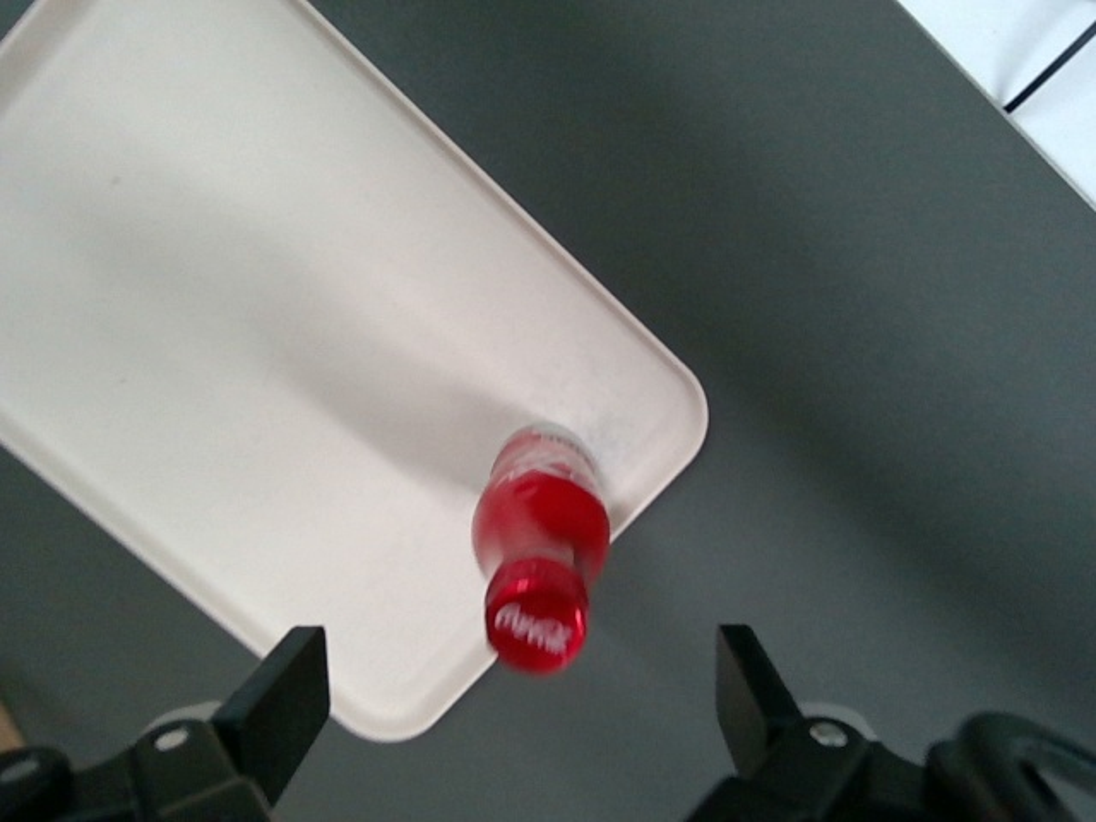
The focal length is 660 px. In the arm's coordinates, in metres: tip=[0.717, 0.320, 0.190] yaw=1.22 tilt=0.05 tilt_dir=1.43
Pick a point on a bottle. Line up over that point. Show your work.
Bottle: pixel (542, 521)
Going straight down, the gripper lands at: (516, 604)
Offset right in the picture: about 0.008 m
Offset up in the picture: about 0.009 m
Picture right, in the arm's axes = (cos(yaw), sin(yaw)) = (cos(1.22), sin(1.22)) = (0.344, 0.939)
Picture up, in the arm's axes = (-sin(yaw), cos(yaw)) = (-0.939, 0.344)
Move = offset right * picture right + offset up * picture up = 0.008 * (0.344, 0.939) + 0.009 * (-0.939, 0.344) = (-0.006, 0.011) m
New position = tip + move = (0.717, 0.320) + (-0.006, 0.011) = (0.711, 0.331) m
Distance to move = sqrt((-0.006)^2 + 0.011^2) = 0.013 m
Lined up before moving (within 0.02 m)? 0.013 < 0.02, so yes
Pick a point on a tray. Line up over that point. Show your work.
Tray: pixel (283, 321)
Going straight down, the gripper lands at: (516, 604)
Offset right in the picture: about -0.120 m
Offset up in the picture: about 0.080 m
Picture right, in the arm's axes = (cos(yaw), sin(yaw)) = (cos(1.22), sin(1.22)) = (0.344, 0.939)
Picture up, in the arm's axes = (-sin(yaw), cos(yaw)) = (-0.939, 0.344)
Move = offset right * picture right + offset up * picture up = -0.120 * (0.344, 0.939) + 0.080 * (-0.939, 0.344) = (-0.116, -0.085) m
New position = tip + move = (0.717, 0.320) + (-0.116, -0.085) = (0.601, 0.235) m
Distance to move = sqrt((-0.116)^2 + (-0.085)^2) = 0.144 m
Lined up before moving (within 0.02 m)? 0.144 >= 0.02, so no
